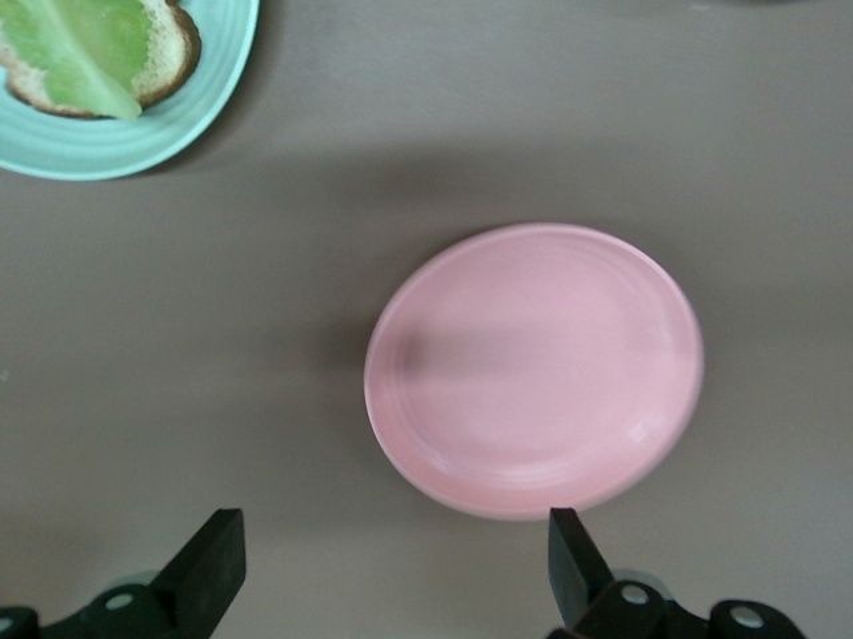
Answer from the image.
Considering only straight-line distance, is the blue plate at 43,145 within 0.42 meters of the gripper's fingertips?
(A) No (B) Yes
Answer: B
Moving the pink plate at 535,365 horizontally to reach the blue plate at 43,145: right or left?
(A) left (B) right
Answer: A
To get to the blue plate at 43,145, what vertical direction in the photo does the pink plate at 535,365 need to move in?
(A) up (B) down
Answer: A
